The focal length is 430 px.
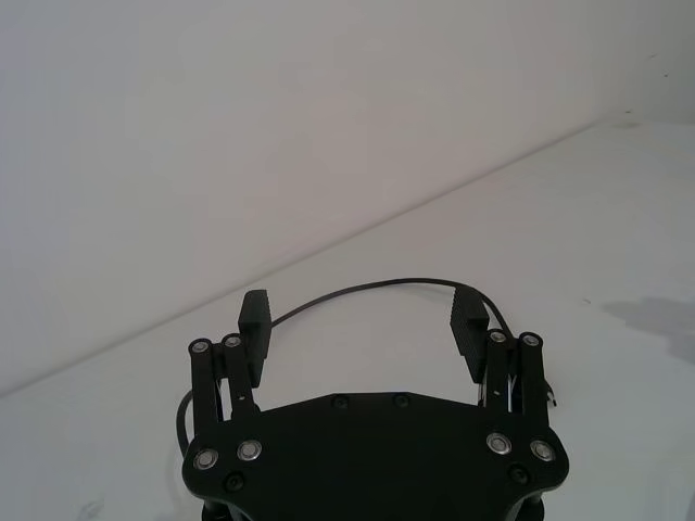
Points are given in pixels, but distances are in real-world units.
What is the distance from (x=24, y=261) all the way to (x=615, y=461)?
0.427 meters

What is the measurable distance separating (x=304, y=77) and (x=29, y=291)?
0.307m

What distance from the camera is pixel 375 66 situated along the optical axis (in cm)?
45.6

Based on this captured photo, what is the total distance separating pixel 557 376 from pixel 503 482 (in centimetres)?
21.8

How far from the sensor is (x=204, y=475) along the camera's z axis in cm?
9.4

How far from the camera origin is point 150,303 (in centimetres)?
40.8

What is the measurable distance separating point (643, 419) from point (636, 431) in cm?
1.0

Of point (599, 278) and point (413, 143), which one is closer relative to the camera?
point (599, 278)

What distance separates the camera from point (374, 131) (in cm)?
48.6

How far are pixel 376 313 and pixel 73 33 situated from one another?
32.0 centimetres

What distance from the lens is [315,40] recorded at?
0.409 meters

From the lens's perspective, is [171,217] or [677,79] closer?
[171,217]

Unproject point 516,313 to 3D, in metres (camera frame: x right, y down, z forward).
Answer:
(0.137, 0.041, 0.345)

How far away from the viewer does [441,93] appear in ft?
1.713

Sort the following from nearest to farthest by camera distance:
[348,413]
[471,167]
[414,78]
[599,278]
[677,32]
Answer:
1. [348,413]
2. [599,278]
3. [414,78]
4. [471,167]
5. [677,32]

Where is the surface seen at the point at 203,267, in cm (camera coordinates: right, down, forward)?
(-14.2, 0.5, 42.6)

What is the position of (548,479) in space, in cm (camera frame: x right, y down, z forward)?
(4.4, 4.7, 9.2)

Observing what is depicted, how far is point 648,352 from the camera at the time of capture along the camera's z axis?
278 mm

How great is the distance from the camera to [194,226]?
406mm

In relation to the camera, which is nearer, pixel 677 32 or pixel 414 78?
pixel 414 78

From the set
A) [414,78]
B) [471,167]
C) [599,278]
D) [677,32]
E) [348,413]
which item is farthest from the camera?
[677,32]

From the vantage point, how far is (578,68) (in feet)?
2.090

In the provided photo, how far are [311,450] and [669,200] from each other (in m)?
0.492
